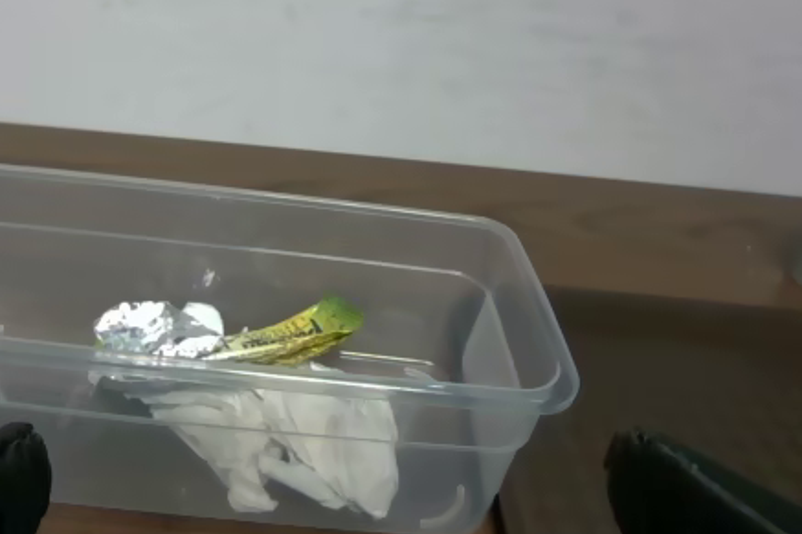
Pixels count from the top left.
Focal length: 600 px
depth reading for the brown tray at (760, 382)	37 centimetres
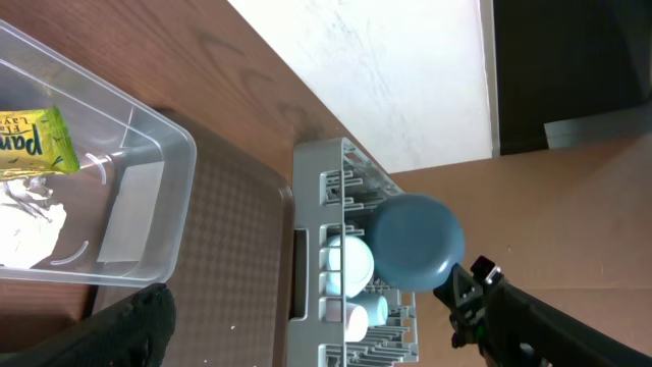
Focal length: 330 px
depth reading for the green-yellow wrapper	23 centimetres
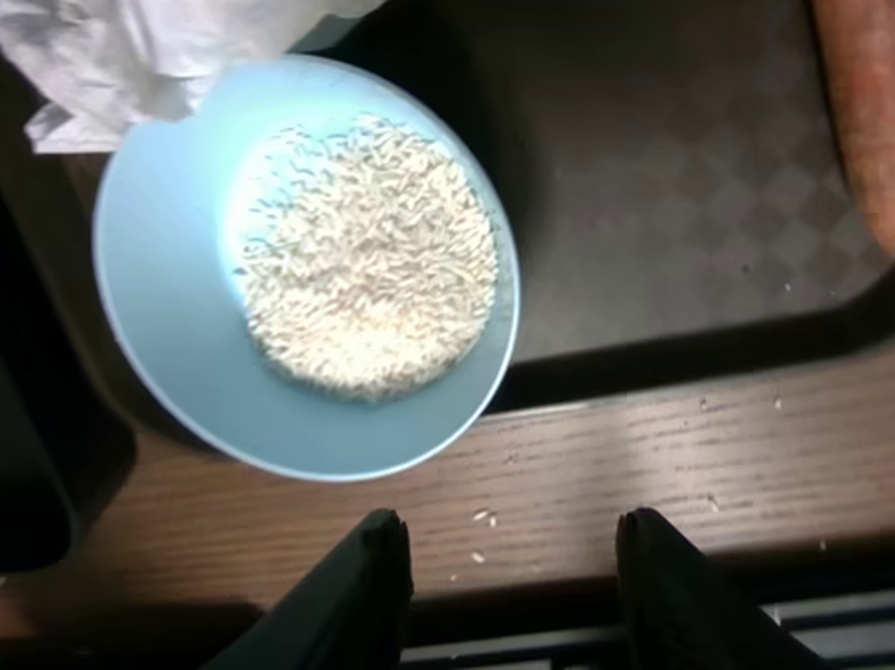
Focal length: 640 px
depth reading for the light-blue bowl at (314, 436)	20 centimetres
